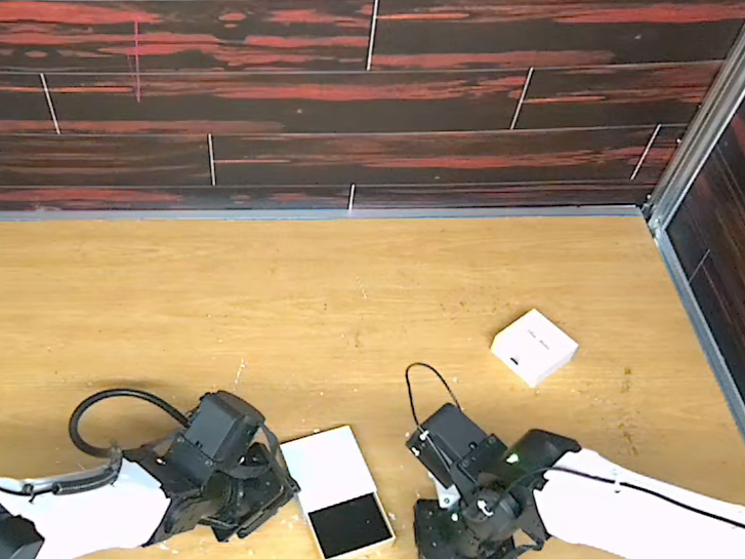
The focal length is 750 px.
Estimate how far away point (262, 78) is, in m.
1.030
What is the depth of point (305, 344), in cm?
107.0
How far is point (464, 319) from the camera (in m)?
1.100
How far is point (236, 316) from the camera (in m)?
1.101
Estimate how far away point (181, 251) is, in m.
1.182
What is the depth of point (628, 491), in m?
0.555
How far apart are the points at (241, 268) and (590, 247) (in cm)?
55.4
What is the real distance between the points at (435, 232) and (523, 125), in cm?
21.0
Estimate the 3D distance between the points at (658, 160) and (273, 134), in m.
0.608
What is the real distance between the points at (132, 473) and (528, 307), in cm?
66.4
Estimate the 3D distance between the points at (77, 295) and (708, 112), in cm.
95.8
